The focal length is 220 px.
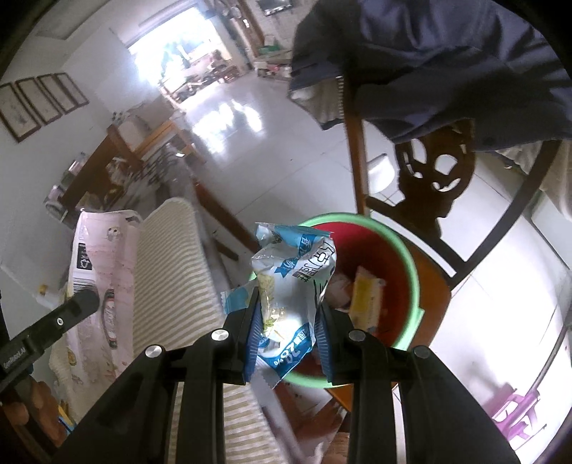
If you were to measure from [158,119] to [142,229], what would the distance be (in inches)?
122.80

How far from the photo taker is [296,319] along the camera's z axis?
9.9 cm

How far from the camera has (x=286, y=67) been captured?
2.169 meters

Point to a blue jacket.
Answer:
[429,54]

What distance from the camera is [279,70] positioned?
238.3 centimetres

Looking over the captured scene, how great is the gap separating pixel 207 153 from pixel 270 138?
2.543ft

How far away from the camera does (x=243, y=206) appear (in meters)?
1.430

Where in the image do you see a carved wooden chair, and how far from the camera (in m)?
[436,171], 0.311 m

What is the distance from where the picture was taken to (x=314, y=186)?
129.3 centimetres

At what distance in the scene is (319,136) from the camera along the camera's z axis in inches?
60.40

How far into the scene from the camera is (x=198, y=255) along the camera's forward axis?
0.973ft

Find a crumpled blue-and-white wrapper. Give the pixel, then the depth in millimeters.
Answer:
[297,271], 99 millimeters

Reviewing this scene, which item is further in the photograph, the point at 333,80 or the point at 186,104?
the point at 186,104

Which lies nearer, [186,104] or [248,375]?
[248,375]

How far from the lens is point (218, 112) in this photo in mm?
2694

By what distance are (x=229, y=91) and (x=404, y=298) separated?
4.146 m

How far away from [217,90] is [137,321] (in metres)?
4.784

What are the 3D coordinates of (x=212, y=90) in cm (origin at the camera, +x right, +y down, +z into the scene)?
(-163.2, -328.8, 378.9)

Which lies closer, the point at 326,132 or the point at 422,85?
the point at 422,85

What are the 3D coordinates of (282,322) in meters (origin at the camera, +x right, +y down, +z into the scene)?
(-0.002, 0.040, 0.100)
